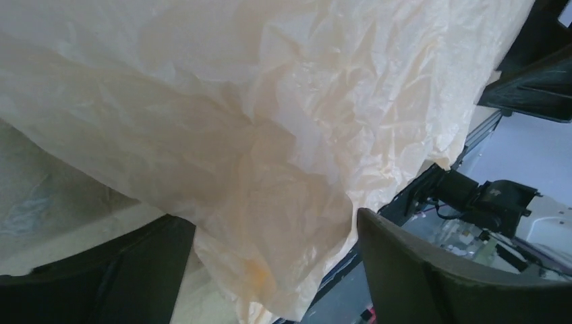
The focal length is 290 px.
Exercise: find the lateral displacement from the fingertips to the plastic bag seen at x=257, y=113.
0.3 inches left.
Distance of the plastic bag from the lens?
5.4 inches.
